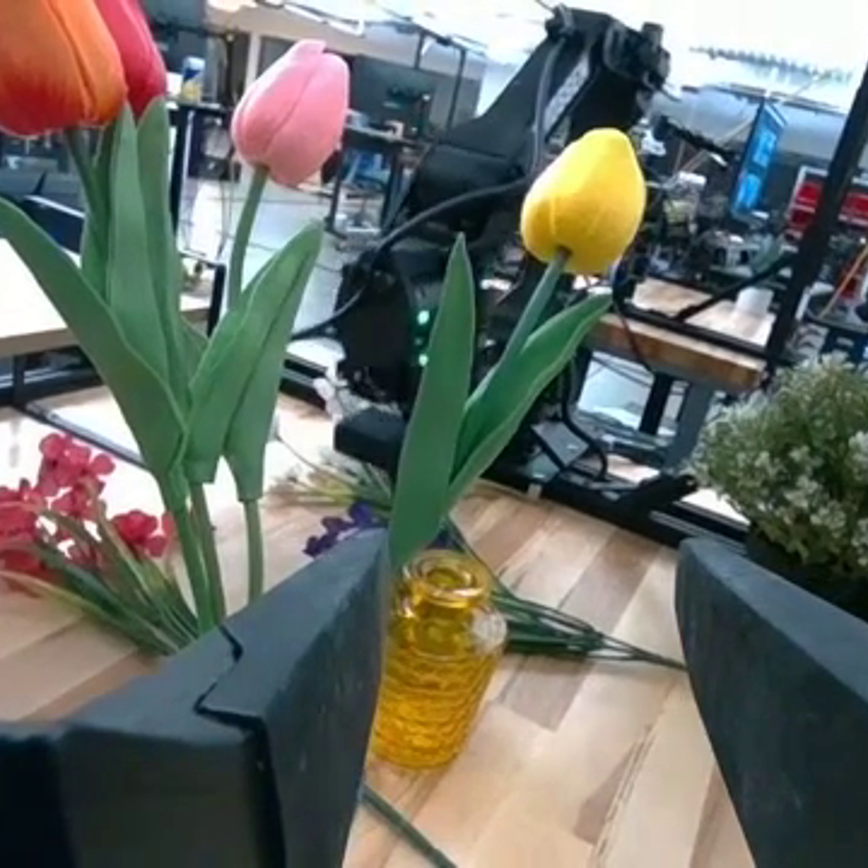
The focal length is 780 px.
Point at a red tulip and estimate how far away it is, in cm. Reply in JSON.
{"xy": [138, 56], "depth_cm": 21.5}
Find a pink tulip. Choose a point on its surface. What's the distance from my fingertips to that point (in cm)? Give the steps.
Where the fingertips would meet: at (545, 576), depth ≈ 11.0 cm
Pink tulip: at (288, 119), depth ≈ 24.0 cm
Ahead = object depth − fingertip depth = 24.0 − 11.0 = 13.0 cm
Right of the fingertips ≈ -6.7 cm
Down from the fingertips ≈ -11.8 cm
Straight-line distance = √(ahead² + right² + down²) = √(13.0² + (-6.7)² + (-11.8)²) = 18.8 cm
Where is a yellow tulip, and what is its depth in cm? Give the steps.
Location: (582, 208)
Edges: (538, 258), (637, 159)
Span in pixels = √((637 − 538)² + (258 − 159)²) = 140 px
Actual span ≈ 4.0 cm
Distance from the camera = focal length × actual span ÷ span in pixels = 780 × 4.0 ÷ 140 = 22.3 cm
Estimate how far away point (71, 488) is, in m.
0.489
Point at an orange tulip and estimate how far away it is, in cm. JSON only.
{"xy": [30, 47], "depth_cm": 17.3}
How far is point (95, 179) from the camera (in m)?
0.199
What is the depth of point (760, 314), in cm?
209.0
